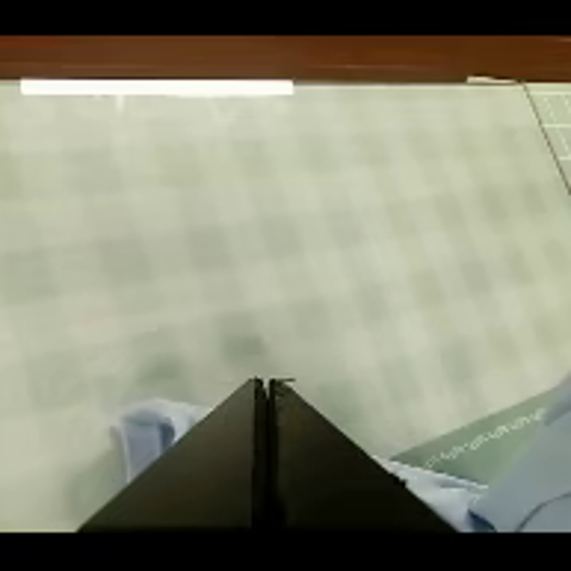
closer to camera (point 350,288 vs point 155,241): point 155,241
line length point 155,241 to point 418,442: 29.5 cm
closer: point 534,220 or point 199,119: point 199,119
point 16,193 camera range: 51.5 cm
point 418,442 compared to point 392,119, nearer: point 418,442
